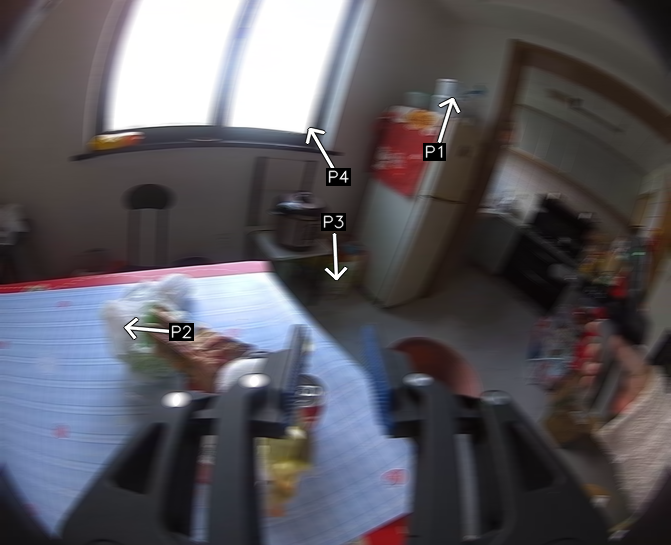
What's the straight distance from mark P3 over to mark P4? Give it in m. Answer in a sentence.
I get 1.04 m.

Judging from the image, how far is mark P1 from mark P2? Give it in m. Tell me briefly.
About 1.73 m apart.

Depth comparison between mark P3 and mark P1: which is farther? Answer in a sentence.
The more distant is mark P3.

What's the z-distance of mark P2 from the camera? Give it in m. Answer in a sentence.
It's about 0.27 m away.

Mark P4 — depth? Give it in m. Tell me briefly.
Somewhere near 1.57 m.

